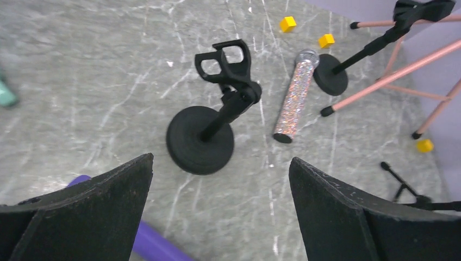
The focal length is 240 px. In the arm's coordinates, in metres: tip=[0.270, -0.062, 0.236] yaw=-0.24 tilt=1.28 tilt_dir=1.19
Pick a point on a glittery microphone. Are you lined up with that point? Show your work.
Glittery microphone: at (306, 61)
Going straight down, the gripper lands at: (161, 194)
Offset right in the image ≈ 0.265 m
Offset up in the image ≈ 0.287 m
Image right, in the arm's axes = (cos(yaw), sin(yaw)) = (cos(-0.24), sin(-0.24)) = (0.971, -0.238)
Image up, in the arm's axes = (-sin(yaw), cos(yaw)) = (0.238, 0.971)
Move = offset right × image right + offset up × image up = 0.265 × (0.971, -0.238) + 0.287 × (0.238, 0.971) = (0.326, 0.216) m
Goal = tip + move = (0.270, -0.062) + (0.326, 0.216) = (0.596, 0.154) m
Distance to move = √(0.326² + 0.216²) = 0.391 m
Lined up (within 0.02 m)? 0.391 ≥ 0.02, so no
